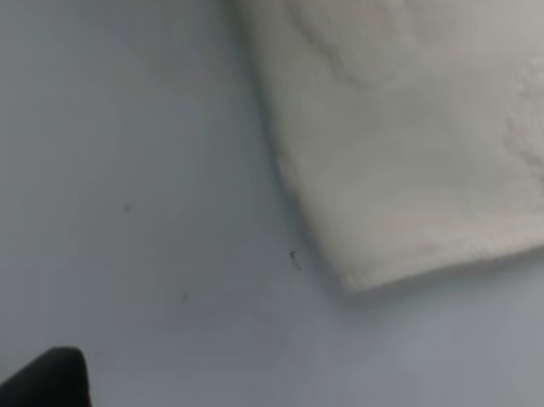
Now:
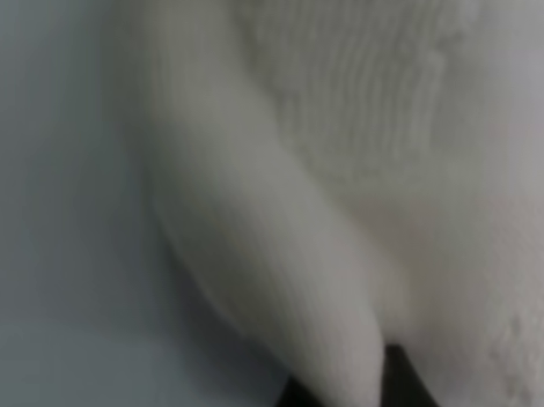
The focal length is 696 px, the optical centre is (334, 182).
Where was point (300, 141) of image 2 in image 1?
[309, 81]
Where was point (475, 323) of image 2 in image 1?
[431, 150]
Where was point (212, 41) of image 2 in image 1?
[252, 45]
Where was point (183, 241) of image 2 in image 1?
[269, 150]
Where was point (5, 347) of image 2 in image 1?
[203, 230]
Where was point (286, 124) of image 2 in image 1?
[299, 75]
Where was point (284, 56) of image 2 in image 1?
[287, 41]
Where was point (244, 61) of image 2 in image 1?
[270, 50]
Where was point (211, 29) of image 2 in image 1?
[250, 40]
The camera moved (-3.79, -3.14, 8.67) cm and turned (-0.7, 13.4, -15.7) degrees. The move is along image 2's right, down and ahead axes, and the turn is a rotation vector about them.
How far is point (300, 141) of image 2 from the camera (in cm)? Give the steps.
In image 1: (309, 81)
Lens distortion: small
Without the rotation = (309, 81) rotated by (0.7, -13.4, 15.7) degrees = (175, 43)
Shift in x = 175 - 300 = -125 px
Pixels from centre = 175 - 334 = -159 px
Depth = (focal length * move right - pixels from centre * move ahead) / shift = (696 * (-3.79) - (-159) * 8.67) / (-125) = (-2637.84 - (-1378.53)) / (-125) = -1259.31 / (-125) = 10.1 cm
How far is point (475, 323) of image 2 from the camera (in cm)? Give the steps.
In image 1: (431, 150)
Lens distortion: small
Without the rotation = (431, 150) rotated by (0.7, -13.4, 15.7) degrees = (276, 147)
Shift in x = 276 - 475 = -199 px
Pixels from centre = 276 - 334 = -58 px
Depth = (focal length * move right - pixels from centre * move ahead) / shift = (696 * (-3.79) - (-58) * 8.67) / (-199) = (-2637.84 - (-502.86)) / (-199) = -2134.98 / (-199) = 10.7 cm
